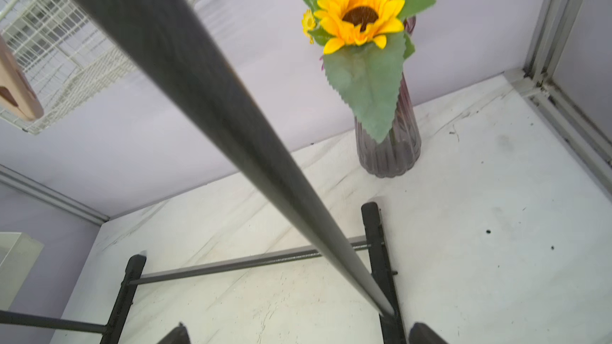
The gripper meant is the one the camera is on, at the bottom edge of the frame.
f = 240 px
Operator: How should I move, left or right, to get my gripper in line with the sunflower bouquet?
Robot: Right
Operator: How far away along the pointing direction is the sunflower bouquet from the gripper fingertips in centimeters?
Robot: 20.8 centimeters
